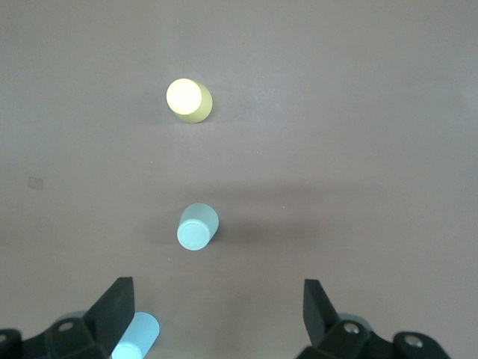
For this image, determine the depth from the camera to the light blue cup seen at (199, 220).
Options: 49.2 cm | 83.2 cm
49.2 cm

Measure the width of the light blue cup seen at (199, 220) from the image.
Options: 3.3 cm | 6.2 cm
6.2 cm

